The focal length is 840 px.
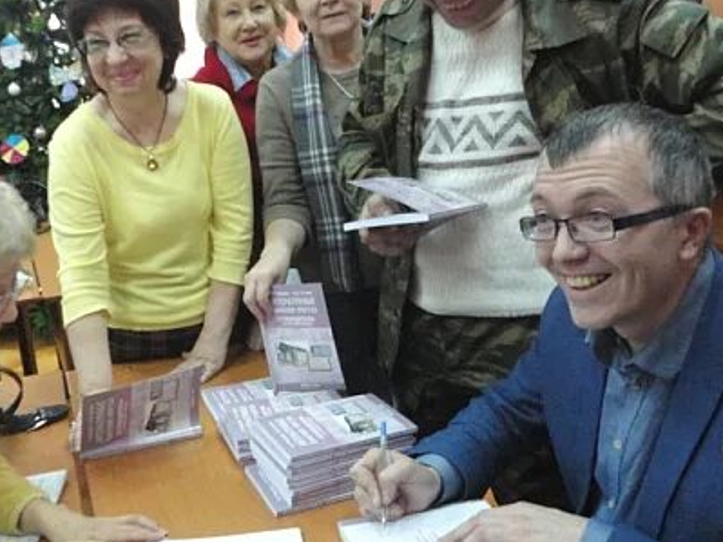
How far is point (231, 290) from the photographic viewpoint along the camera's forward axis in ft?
6.15

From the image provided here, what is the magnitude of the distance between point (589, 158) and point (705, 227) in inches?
7.0

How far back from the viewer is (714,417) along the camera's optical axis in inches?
45.4

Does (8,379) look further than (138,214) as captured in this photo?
Yes

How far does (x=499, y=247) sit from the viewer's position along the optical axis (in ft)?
5.34

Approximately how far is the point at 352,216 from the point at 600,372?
82 centimetres

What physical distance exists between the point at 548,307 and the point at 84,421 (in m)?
0.83

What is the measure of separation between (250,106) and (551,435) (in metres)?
1.37

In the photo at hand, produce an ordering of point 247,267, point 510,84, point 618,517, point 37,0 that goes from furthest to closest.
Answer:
point 37,0
point 247,267
point 510,84
point 618,517

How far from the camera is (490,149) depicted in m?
1.61

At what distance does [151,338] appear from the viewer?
6.16ft

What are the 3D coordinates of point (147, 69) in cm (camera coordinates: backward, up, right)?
(-175, 43, -45)

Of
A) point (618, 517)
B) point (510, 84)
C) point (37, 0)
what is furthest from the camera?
point (37, 0)

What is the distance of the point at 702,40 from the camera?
1.48m

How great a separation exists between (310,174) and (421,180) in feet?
1.24

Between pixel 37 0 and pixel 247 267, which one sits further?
pixel 37 0

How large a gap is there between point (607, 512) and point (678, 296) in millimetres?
332

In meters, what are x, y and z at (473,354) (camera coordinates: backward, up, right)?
(-1.71, -0.16, 0.22)

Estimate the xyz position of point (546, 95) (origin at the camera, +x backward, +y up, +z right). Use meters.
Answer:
(-1.56, 0.32, 0.33)

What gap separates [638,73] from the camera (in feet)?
5.15

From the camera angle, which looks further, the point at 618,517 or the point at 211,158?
the point at 211,158

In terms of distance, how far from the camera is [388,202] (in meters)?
1.64

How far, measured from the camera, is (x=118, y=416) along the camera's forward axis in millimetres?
1514
